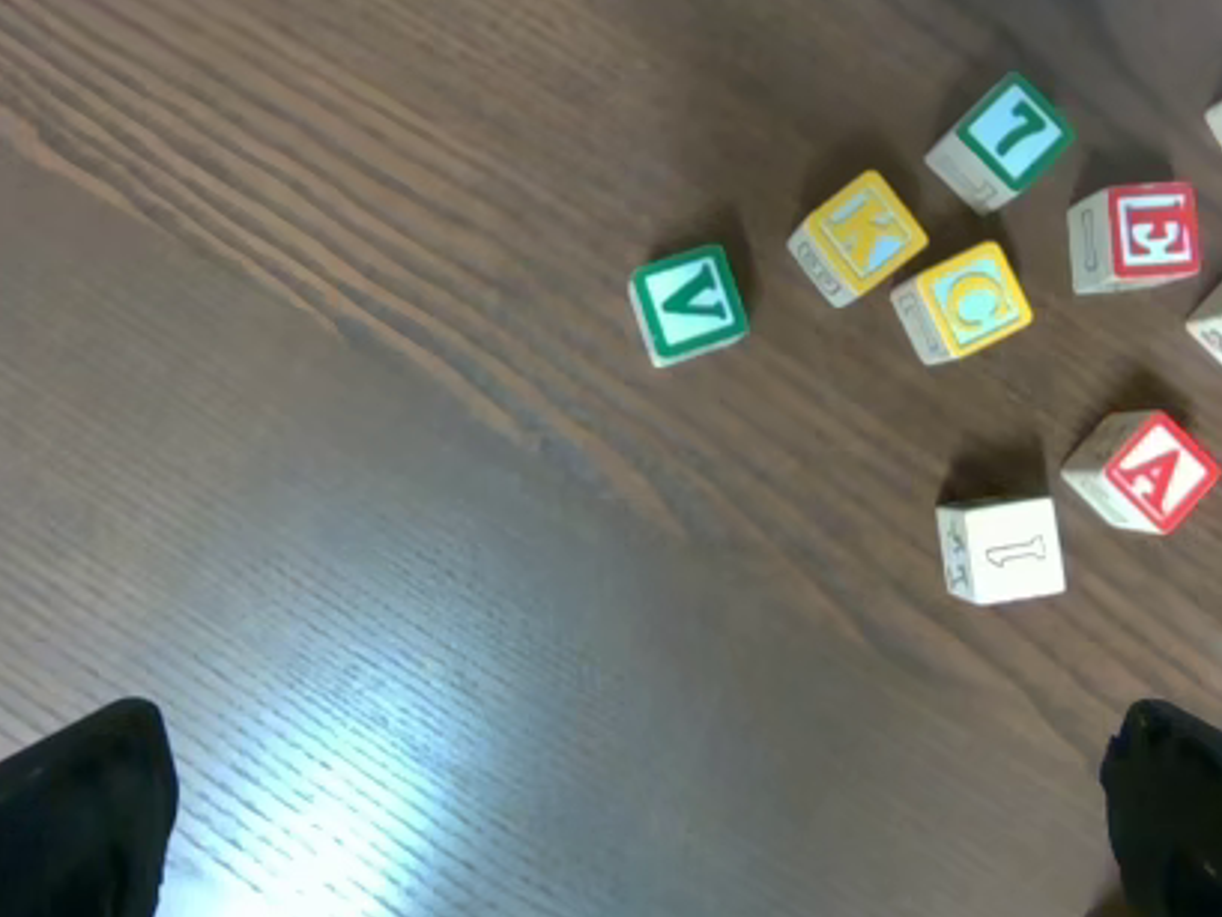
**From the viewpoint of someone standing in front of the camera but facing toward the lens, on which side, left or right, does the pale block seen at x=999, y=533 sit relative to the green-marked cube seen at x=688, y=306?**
Left.

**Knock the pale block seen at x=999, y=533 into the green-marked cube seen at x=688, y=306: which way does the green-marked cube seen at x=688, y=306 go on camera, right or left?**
Left.

